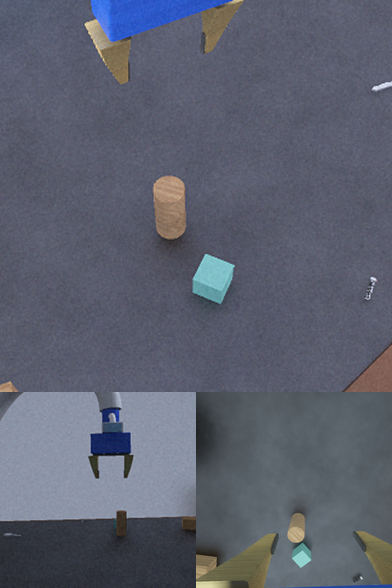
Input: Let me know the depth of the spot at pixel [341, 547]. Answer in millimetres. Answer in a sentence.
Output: The camera sees the spot at pixel [341, 547] at a depth of 293 mm.
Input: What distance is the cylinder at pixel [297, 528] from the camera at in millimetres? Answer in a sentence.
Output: In camera coordinates, the cylinder at pixel [297, 528] has a depth of 222 mm.
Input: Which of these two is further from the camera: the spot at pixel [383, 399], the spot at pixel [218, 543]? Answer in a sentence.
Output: When the spot at pixel [383, 399] and the spot at pixel [218, 543] are compared by camera distance, the farther is the spot at pixel [218, 543].
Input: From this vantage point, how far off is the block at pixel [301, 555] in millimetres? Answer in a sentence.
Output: The distance from the camera to the block at pixel [301, 555] is 273 mm.
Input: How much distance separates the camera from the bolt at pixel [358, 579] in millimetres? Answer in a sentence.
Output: In this image, the depth of the bolt at pixel [358, 579] is roughly 297 mm.
